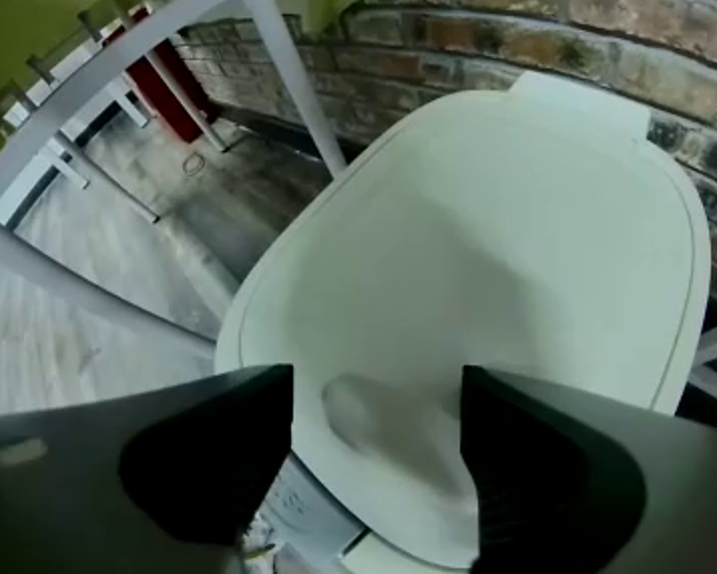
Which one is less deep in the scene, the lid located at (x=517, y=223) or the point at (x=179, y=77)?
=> lid located at (x=517, y=223)
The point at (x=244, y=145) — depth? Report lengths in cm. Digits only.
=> 97.3
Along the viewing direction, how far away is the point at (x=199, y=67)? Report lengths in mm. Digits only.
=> 853
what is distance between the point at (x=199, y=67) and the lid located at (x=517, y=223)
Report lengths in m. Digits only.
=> 1.230
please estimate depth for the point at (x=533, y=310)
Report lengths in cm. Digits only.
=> 11.3
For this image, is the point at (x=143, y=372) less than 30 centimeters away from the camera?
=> No
